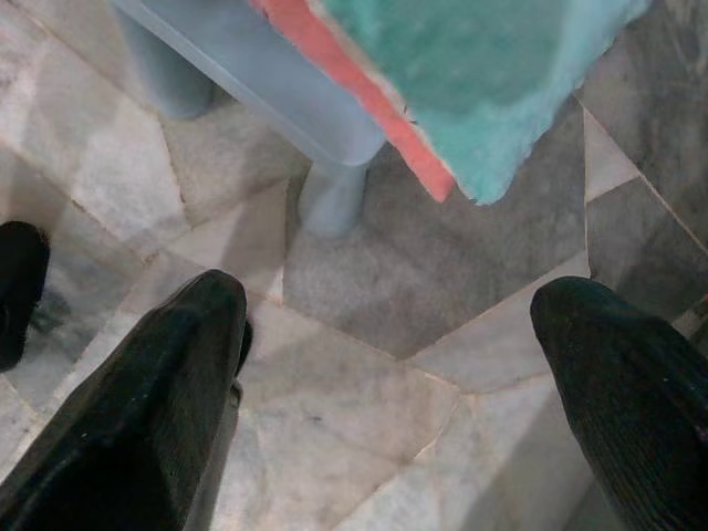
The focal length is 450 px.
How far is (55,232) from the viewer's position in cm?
60.8

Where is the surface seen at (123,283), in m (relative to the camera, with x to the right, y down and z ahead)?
(-0.316, 0.026, 0.618)

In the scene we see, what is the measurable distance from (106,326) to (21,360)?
0.11 meters

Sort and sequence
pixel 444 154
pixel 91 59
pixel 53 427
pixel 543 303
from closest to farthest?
1. pixel 53 427
2. pixel 543 303
3. pixel 444 154
4. pixel 91 59

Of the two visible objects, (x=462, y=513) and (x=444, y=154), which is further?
(x=462, y=513)

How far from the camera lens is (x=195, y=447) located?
2.93 inches

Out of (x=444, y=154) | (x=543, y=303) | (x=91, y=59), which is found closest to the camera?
(x=543, y=303)

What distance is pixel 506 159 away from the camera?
0.25m

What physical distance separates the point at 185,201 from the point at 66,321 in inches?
8.81

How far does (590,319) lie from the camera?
0.08 metres

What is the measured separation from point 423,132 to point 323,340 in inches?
18.03

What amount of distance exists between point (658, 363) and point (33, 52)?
2.570 ft

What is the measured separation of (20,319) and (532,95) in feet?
2.11

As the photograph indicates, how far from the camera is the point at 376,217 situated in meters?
0.67

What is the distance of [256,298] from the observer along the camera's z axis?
2.114 feet

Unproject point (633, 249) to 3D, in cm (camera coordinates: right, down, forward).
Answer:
(46.2, -2.6, 74.1)

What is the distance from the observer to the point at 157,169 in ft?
2.06

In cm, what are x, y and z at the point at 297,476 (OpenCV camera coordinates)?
(-8.1, 30.4, 65.0)

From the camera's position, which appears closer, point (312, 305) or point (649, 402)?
point (649, 402)

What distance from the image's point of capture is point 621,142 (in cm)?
74.2

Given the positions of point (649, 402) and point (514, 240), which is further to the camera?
point (514, 240)

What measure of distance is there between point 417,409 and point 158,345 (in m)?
0.66

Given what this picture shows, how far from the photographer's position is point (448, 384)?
2.255 ft
